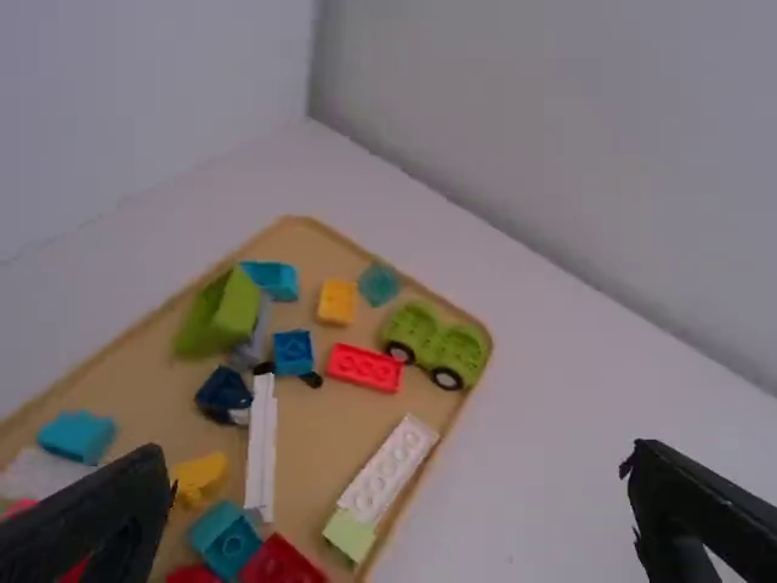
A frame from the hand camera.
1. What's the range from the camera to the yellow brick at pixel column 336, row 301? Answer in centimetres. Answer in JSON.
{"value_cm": 44.6}
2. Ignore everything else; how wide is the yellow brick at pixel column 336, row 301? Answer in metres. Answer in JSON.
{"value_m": 0.035}
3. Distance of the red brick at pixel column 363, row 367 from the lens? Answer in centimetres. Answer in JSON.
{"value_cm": 42.2}
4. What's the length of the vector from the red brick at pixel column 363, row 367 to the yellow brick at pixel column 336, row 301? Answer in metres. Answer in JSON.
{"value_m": 0.068}
